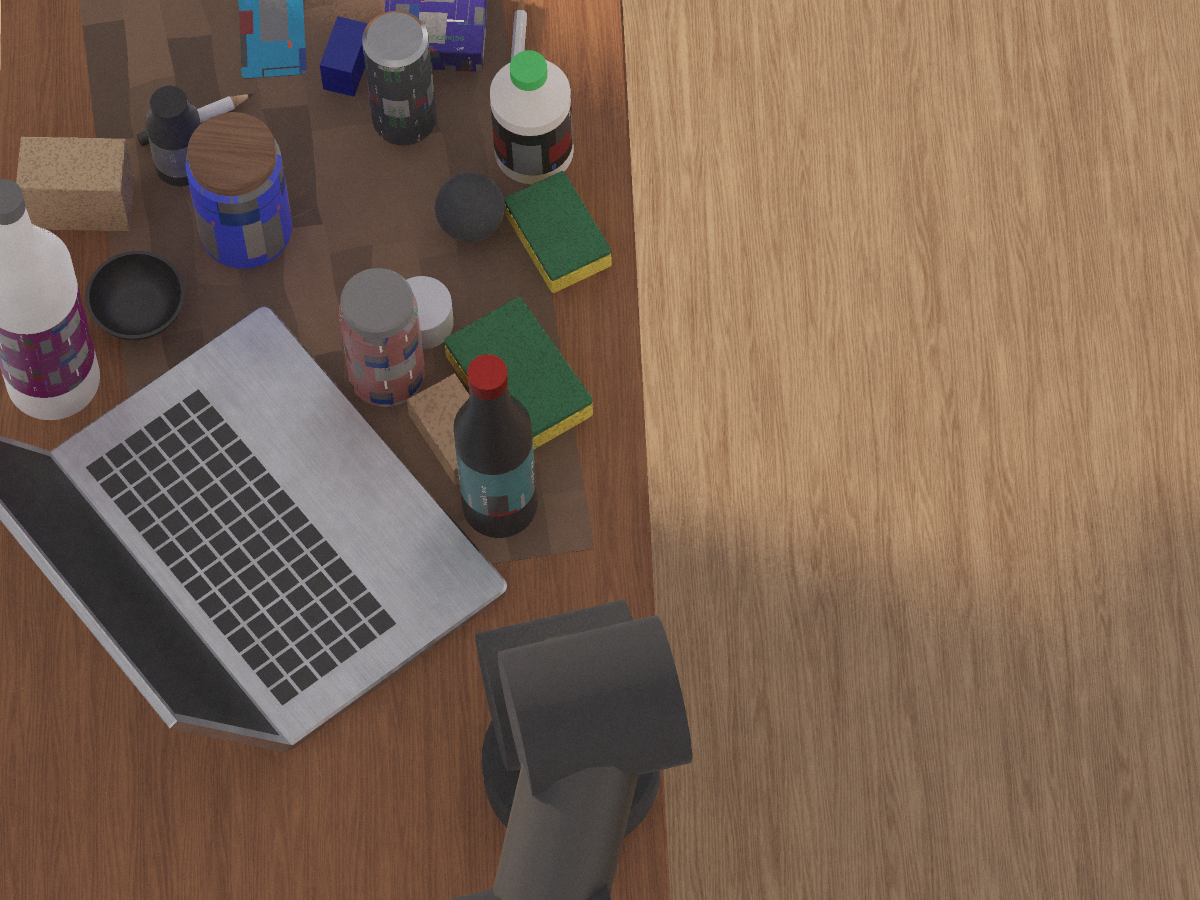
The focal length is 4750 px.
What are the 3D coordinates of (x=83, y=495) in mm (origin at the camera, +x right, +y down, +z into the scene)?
(-409, 36, 3765)

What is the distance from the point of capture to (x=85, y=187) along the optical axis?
382.8 centimetres

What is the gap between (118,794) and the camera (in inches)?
144.53

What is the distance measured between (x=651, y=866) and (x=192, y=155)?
0.672m

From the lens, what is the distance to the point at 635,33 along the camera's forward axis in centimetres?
492.7

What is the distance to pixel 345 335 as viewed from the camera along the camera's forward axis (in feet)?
12.220

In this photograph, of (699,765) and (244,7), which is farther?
(699,765)

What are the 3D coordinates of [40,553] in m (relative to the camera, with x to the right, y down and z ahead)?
(-0.418, 0.077, 3.552)

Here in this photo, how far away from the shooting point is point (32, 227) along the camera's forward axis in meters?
3.609

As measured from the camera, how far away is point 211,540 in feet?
12.301

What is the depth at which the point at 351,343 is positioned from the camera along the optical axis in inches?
146.65

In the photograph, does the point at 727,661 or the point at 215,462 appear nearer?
the point at 215,462

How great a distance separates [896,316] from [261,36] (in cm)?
101.9

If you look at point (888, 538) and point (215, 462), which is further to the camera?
point (888, 538)

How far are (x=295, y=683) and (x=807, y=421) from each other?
1143 mm

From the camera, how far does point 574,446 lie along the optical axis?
12.445 feet

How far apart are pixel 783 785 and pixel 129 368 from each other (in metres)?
0.991

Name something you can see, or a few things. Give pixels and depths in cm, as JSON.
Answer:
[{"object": "laptop", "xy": [246, 541], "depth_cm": 374.9}, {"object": "bowl", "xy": [135, 295], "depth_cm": 385.7}]
